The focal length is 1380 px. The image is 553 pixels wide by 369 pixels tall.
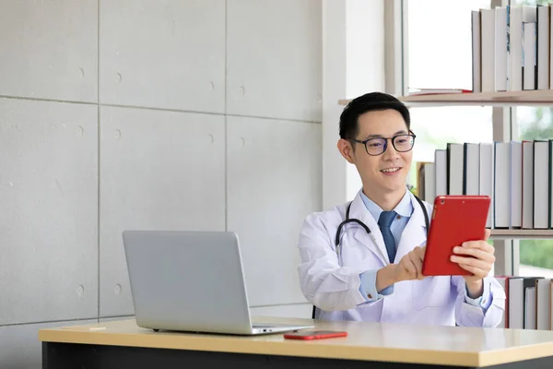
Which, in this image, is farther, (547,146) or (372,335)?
(547,146)

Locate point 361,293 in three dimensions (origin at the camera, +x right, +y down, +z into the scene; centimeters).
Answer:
(23, 30, 376)

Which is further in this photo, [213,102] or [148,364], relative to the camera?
[213,102]

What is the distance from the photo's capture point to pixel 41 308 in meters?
4.81

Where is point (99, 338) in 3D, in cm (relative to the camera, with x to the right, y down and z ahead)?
(-44, 38, 341)

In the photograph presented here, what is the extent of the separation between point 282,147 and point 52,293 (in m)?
1.45

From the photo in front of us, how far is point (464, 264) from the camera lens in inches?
132

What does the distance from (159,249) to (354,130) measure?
123 cm

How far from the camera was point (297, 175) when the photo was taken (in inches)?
236

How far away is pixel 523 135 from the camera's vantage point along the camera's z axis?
19.3 ft

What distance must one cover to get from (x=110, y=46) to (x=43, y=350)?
71.1 inches

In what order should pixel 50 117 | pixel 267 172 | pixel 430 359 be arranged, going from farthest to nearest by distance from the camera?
1. pixel 267 172
2. pixel 50 117
3. pixel 430 359

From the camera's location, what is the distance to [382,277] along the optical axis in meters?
3.70

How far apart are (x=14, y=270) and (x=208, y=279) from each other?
1.73 meters

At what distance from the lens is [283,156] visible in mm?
5928

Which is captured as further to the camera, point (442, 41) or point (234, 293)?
point (442, 41)

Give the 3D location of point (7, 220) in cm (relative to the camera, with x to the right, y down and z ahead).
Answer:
(-91, 12, 469)

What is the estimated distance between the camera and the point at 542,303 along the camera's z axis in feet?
16.5

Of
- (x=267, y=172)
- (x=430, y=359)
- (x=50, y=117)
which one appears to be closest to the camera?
(x=430, y=359)

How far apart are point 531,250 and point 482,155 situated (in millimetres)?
879

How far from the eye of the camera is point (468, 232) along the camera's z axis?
332 cm

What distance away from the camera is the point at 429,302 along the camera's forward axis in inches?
157

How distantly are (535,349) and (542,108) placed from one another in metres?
2.99
